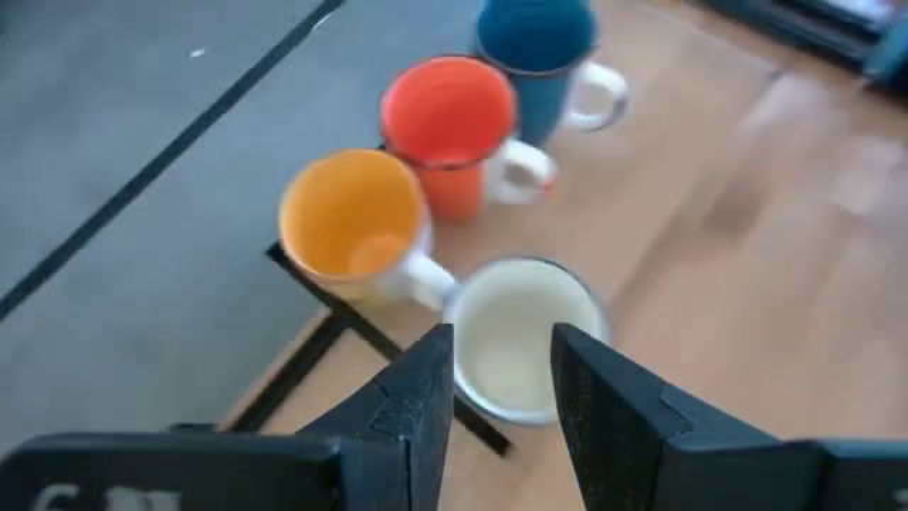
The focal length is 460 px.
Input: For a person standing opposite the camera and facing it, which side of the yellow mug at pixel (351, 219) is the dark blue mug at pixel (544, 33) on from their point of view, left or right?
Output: Left.
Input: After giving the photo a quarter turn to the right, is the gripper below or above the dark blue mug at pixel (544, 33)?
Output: Above.
